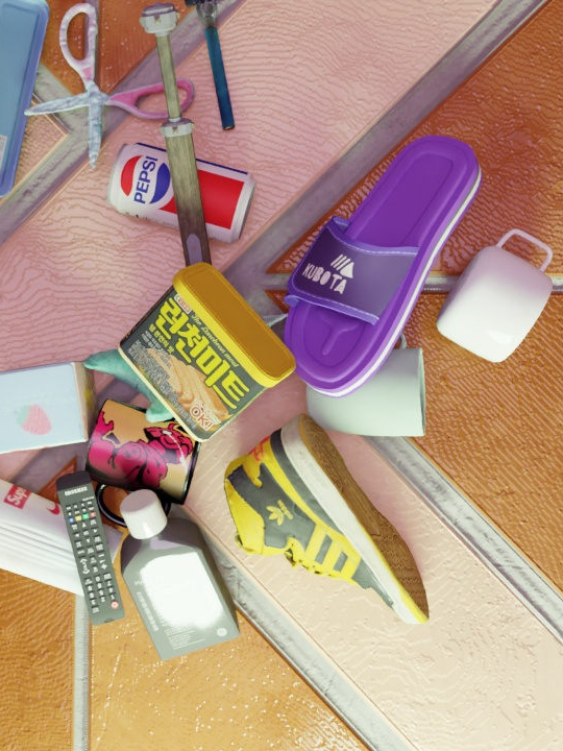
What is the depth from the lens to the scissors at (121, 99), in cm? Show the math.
Edges: (69, 8), (191, 103)
Physical span across the line of sight ~ 15.4 cm
Span in pixels = sqrt((191 - 69)**2 + (103 - 8)**2) = 155 px
Focal length ~ 960 px
Distance = focal length * physical span / span in pixels = 960 * 15.4 / 155 = 95.4 cm
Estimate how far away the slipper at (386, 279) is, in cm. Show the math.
Edges: (446, 136), (310, 388)
Physical span across the line of sight ~ 26.0 cm
Span in pixels = sqrt((446 - 310)**2 + (388 - 136)**2) = 286 px
Distance = focal length * physical span / span in pixels = 960 * 26.0 / 286 = 87.3 cm
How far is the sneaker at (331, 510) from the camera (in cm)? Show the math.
Edges: (274, 431), (414, 624)
Physical span across the line of sight ~ 22.7 cm
Span in pixels = sqrt((414 - 274)**2 + (624 - 431)**2) = 238 px
Distance = focal length * physical span / span in pixels = 960 * 22.7 / 238 = 91.6 cm
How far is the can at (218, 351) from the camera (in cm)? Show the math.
Edges: (177, 272), (277, 384)
Physical span across the line of sight ~ 13.8 cm
Span in pixels = sqrt((277 - 177)**2 + (384 - 272)**2) = 150 px
Distance = focal length * physical span / span in pixels = 960 * 13.8 / 150 = 88.3 cm
